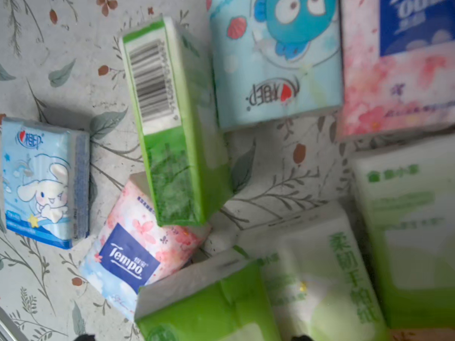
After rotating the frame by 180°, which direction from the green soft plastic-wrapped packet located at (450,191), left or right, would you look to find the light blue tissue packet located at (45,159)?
Right.

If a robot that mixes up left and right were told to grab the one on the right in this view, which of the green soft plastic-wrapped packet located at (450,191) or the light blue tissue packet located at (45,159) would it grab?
The light blue tissue packet.

